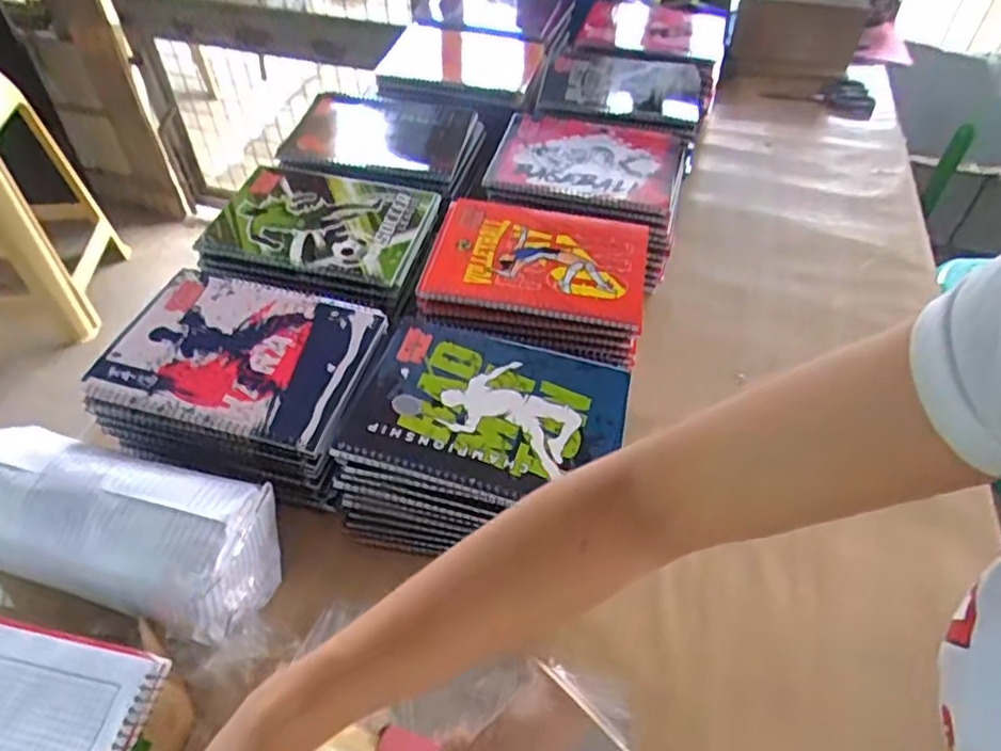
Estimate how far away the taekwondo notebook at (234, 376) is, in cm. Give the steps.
Opposite edges: (84, 397), (385, 316)
True span: about 25.3 cm
Apparent span = sqrt((385 - 84)^2 + (397 - 316)^2) = 312 px
Focal length: about 690 px
Depth = focal length * true span / apparent span = 690 * 25.3 / 312 = 56.0 cm
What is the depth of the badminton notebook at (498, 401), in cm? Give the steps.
Opposite edges: (361, 386), (619, 446)
True span: about 20.3 cm
Apparent span = sqrt((619 - 361)^2 + (446 - 386)^2) = 265 px
Depth = focal length * true span / apparent span = 690 * 20.3 / 265 = 52.9 cm
